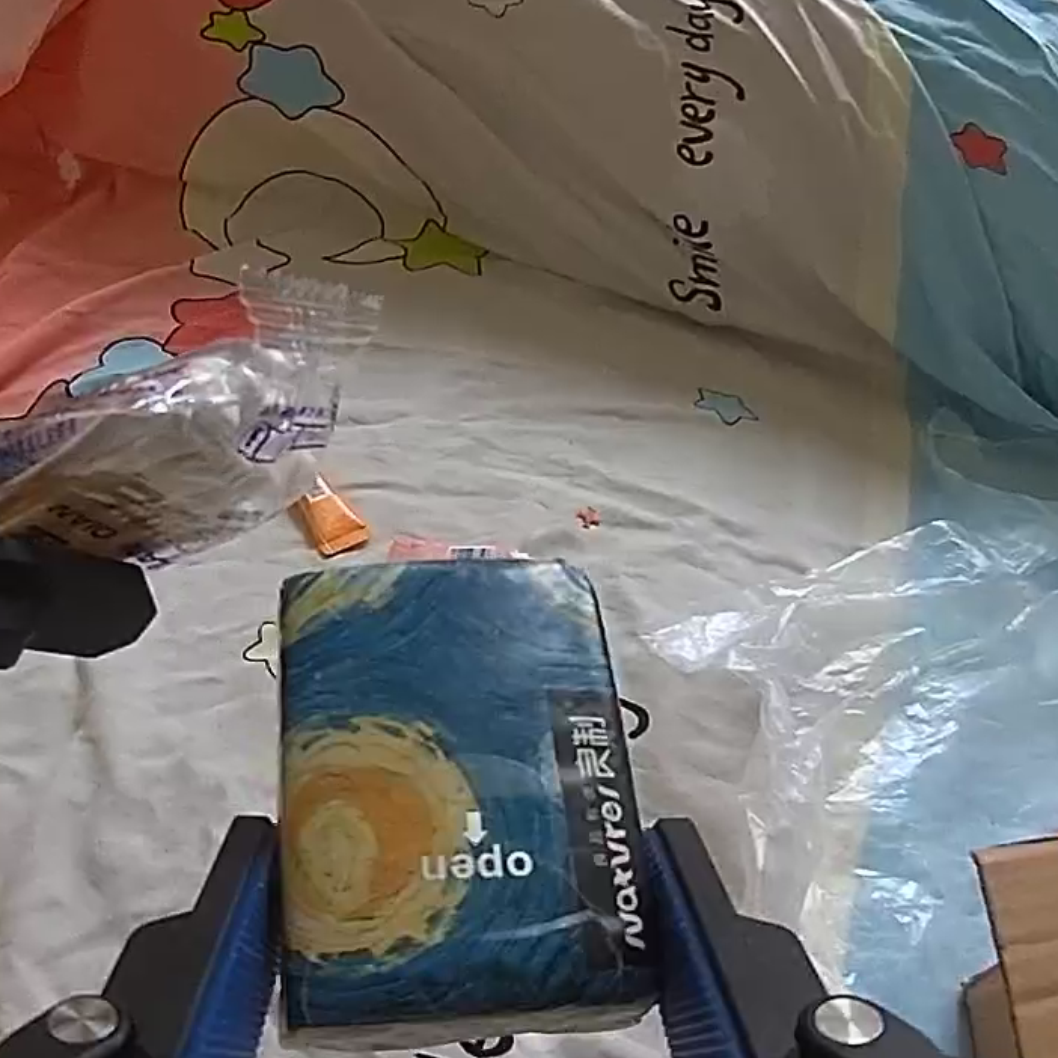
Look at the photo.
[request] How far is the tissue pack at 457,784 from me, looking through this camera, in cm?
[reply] 11.0
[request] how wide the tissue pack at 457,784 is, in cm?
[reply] 4.4
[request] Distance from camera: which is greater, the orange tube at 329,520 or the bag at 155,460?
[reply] orange tube
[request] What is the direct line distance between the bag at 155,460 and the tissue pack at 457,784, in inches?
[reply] 2.3
